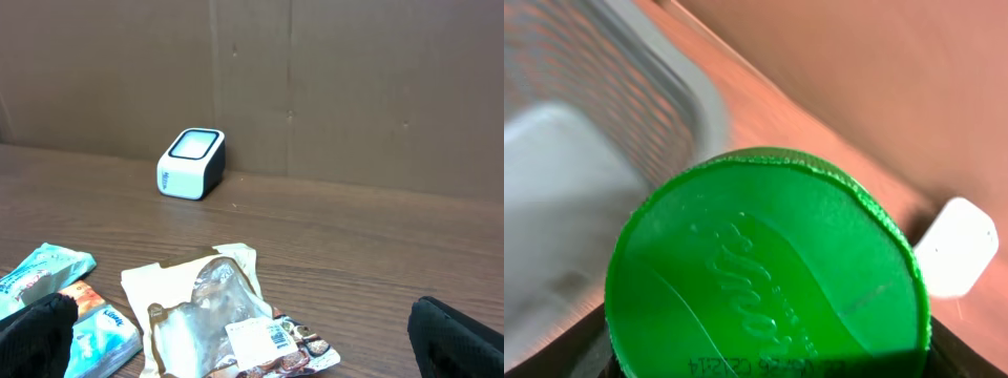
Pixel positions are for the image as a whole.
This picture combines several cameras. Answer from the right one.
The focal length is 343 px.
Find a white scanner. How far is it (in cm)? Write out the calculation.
Position in the image: (955, 247)
Edges: (926, 231), (983, 273)
Apparent size = √((983 - 926)² + (273 - 231)²) = 71 px
True size ≈ 10.8 cm
Distance from the camera = focal length · true size / apparent size = 343 · 10.8 / 71 = 52.2 cm
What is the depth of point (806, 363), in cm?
6.3
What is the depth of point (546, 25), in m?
0.352
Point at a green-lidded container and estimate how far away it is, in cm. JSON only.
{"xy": [764, 274], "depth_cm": 6.4}
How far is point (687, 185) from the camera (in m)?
0.065
